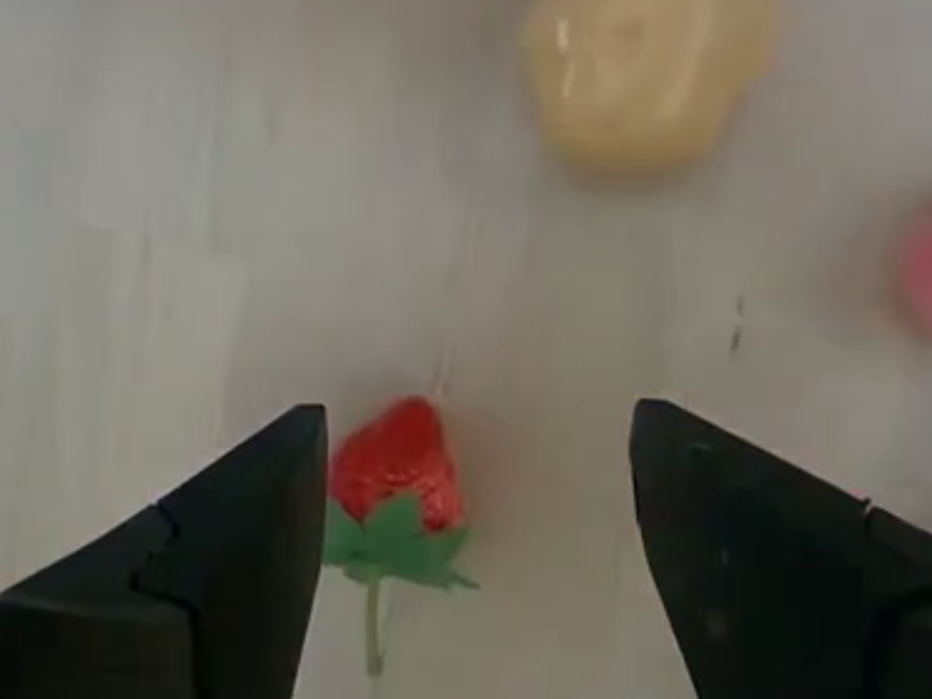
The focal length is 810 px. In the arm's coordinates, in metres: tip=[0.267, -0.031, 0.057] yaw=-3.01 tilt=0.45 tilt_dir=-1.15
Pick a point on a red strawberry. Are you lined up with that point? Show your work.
Red strawberry: pixel (394, 459)
Where the gripper would land: (478, 420)
Gap right in the image ≈ -0.015 m
Gap up in the image ≈ -0.007 m
Image right, in the arm's axes = (cos(yaw), sin(yaw)) = (cos(-3.01), sin(-3.01)) = (-0.991, -0.131)
Image up, in the arm's axes = (-sin(yaw), cos(yaw)) = (0.131, -0.991)
Move = gap right · image right + gap up · image up = -0.015 · (-0.991, -0.131) + (-0.007) · (0.131, -0.991) = (0.014, 0.009) m
Target = tip + move = (0.267, -0.031) + (0.014, 0.009) = (0.281, -0.022) m
Length of the move = √(0.014² + 0.009²) = 0.017 m
Lined up (within 0.02 m)? 0.017 < 0.02, so yes
